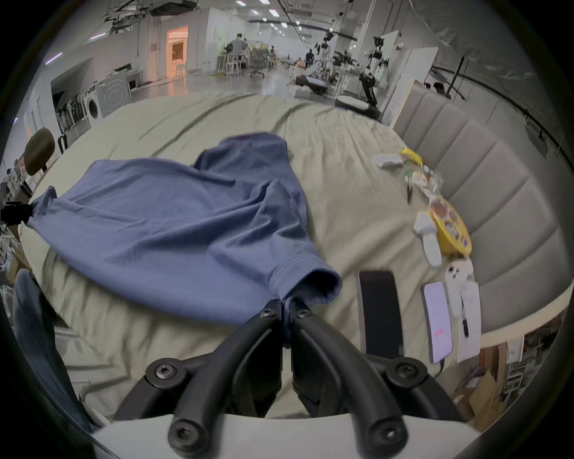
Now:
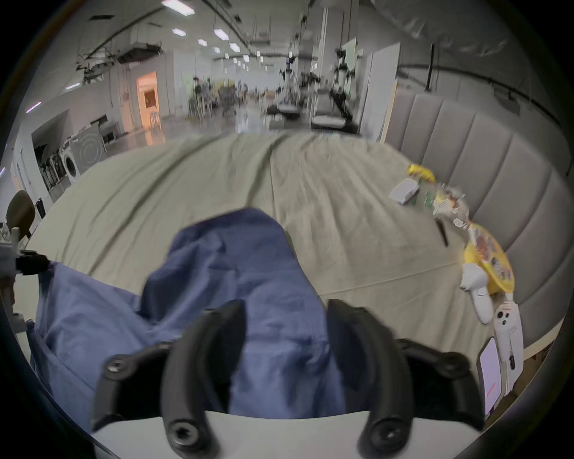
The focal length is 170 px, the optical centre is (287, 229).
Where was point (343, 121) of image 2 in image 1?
[366, 105]
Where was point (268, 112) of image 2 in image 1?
[296, 82]
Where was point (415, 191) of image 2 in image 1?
[396, 163]
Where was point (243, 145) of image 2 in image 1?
[268, 104]
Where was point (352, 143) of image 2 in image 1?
[361, 121]
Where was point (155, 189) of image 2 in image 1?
[197, 123]
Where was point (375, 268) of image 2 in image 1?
[340, 188]
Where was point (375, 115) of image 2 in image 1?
[399, 107]
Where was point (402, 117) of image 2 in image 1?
[410, 110]
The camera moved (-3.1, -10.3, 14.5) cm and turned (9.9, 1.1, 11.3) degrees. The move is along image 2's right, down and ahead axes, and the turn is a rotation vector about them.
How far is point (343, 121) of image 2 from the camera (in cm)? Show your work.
Same point in image 1: (366, 105)
Lens distortion: too large to triangulate
Estimated depth ≈ 210.7 cm
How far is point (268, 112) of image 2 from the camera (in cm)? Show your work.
Same point in image 1: (296, 82)
Lens distortion: too large to triangulate
Estimated depth ≈ 306.3 cm
